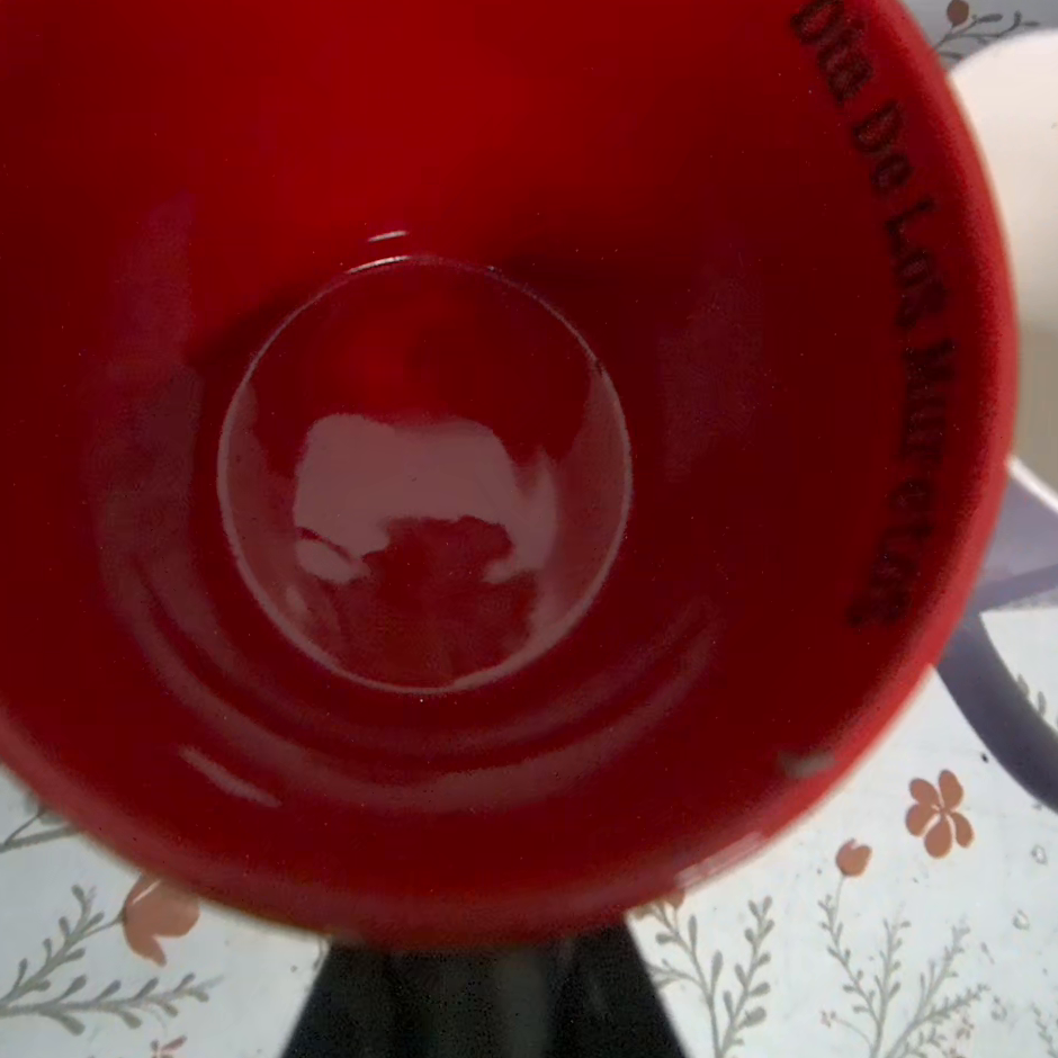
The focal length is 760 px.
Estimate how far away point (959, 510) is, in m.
0.067
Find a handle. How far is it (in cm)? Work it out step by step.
Pixel: (516, 1025)
Edges: (302, 1013), (664, 1013)
Size in the image = 664 - 302 = 362 px
Real size ≈ 2.9 cm
Depth = focal length × real size / size in the image = 760 × 2.9 / 362 = 6.1 cm
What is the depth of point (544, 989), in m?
0.066
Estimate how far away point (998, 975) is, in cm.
16.6
